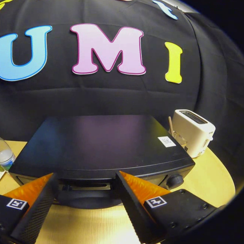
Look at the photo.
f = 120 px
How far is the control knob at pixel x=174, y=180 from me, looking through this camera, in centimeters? 19.4
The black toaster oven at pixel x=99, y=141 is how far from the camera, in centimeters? 24.3
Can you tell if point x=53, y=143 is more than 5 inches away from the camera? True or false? true
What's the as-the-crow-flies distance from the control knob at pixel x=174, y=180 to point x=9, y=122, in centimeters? 78.6
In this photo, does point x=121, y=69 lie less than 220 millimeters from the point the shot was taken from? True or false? false
